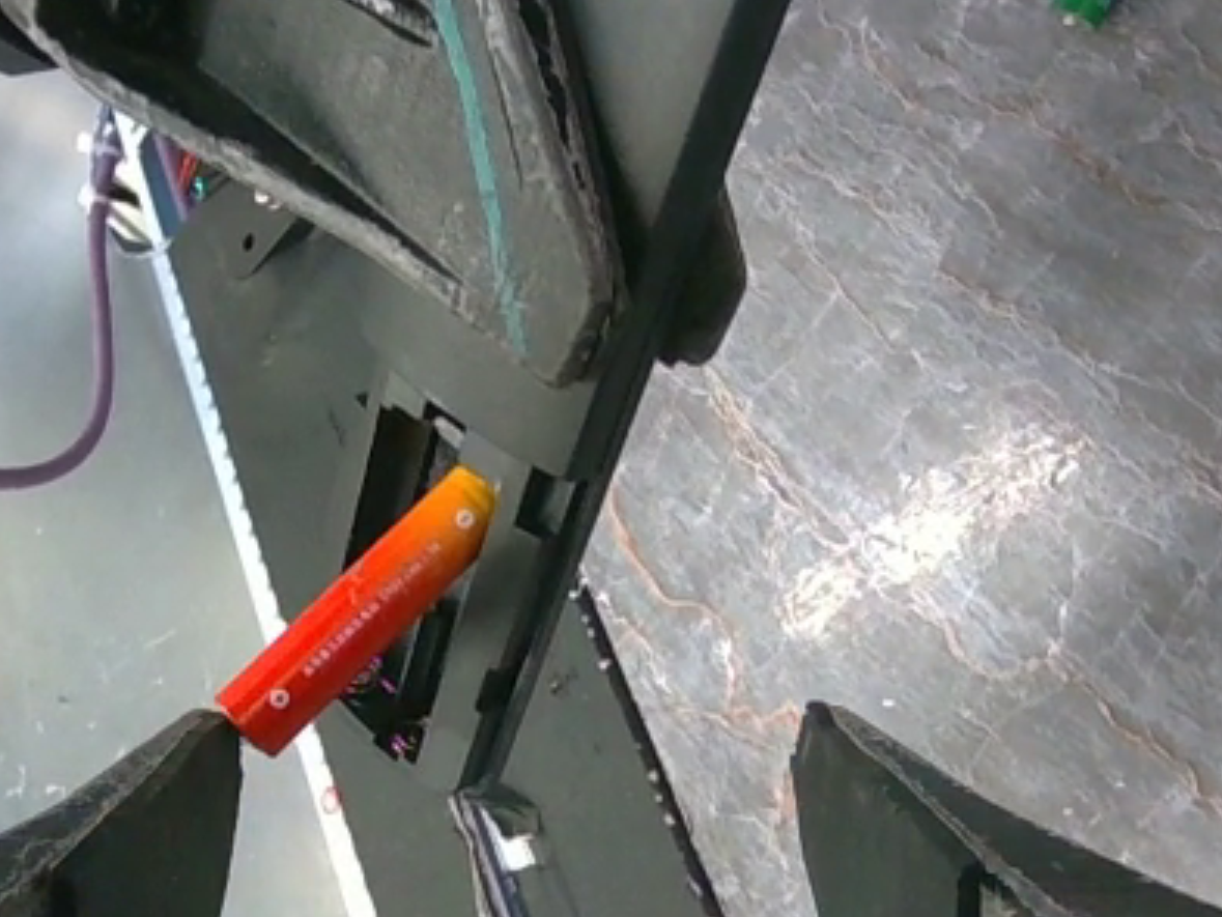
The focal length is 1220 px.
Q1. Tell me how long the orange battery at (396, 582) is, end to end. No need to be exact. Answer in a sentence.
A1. Tip to tip, the orange battery at (396, 582) measures about 4 cm.

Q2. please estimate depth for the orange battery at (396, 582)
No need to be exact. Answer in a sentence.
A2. In camera coordinates, the orange battery at (396, 582) has a depth of 15 cm.

